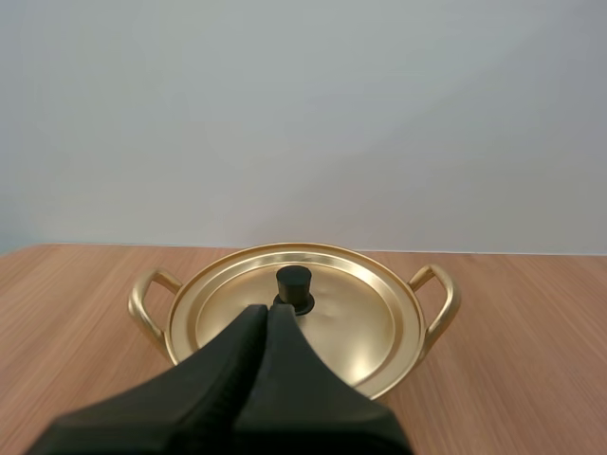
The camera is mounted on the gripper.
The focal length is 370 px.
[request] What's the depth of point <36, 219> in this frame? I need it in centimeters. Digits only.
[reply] 42.8
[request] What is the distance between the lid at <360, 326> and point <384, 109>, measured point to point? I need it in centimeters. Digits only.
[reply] 23.1
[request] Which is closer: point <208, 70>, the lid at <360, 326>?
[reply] lid at <360, 326>
